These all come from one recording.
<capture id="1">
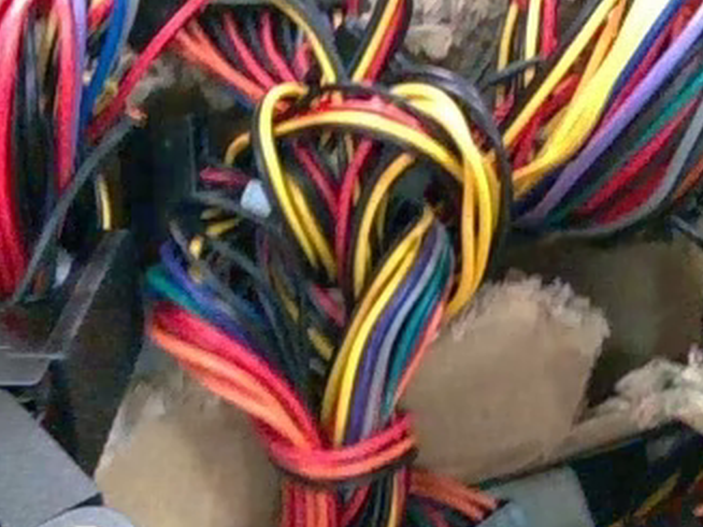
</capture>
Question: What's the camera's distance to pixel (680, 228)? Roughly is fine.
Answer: About 168 mm from the camera.

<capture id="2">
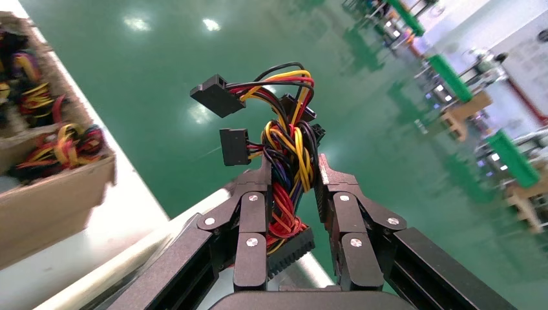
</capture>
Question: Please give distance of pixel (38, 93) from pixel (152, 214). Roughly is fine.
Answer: Close to 324 mm.

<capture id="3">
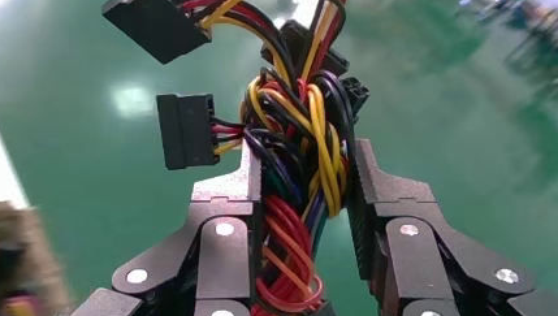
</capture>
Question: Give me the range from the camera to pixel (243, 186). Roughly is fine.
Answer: Looks like 126 mm.

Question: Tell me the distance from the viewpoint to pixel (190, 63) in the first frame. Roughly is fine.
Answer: Roughly 163 mm from the viewpoint.

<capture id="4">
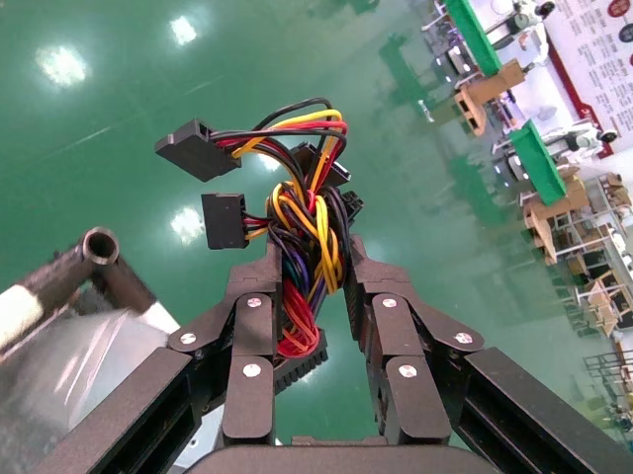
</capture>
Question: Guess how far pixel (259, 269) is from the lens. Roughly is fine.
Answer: 128 mm, roughly.

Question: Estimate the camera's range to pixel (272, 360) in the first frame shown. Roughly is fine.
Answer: 152 mm from the camera.

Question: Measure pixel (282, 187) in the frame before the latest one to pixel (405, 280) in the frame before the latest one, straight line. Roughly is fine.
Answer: Roughly 52 mm in a straight line.

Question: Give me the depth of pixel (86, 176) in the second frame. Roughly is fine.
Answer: Pixel (86, 176) in the second frame sits about 370 mm away.

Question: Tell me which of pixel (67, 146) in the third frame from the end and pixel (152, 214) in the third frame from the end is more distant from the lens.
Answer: Probably pixel (152, 214) in the third frame from the end.

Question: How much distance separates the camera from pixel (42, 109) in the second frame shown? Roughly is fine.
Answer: Pixel (42, 109) in the second frame shown sits about 388 mm away.

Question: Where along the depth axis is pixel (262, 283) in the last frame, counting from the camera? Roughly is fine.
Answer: Its depth is about 120 mm.

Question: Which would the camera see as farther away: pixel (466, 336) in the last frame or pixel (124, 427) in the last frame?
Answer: Pixel (466, 336) in the last frame lies farther out.

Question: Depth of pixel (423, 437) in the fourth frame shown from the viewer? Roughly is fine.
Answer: Roughly 75 mm from the viewpoint.

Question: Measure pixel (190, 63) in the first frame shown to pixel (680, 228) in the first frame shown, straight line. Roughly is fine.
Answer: Straight line: 92 mm.

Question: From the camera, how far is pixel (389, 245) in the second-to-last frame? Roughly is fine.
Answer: 105 mm from the camera.

